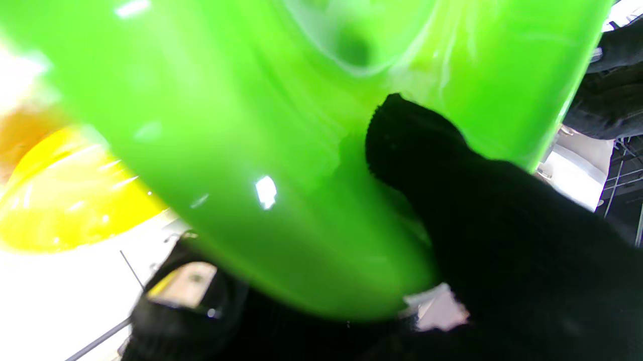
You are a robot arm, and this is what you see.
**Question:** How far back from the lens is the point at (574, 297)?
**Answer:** 4.8 cm

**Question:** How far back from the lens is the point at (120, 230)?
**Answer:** 23.6 cm

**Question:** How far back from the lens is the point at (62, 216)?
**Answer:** 19.3 cm

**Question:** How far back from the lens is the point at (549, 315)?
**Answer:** 4.8 cm

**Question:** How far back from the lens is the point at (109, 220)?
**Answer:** 22.5 cm

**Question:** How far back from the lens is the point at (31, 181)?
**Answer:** 16.6 cm

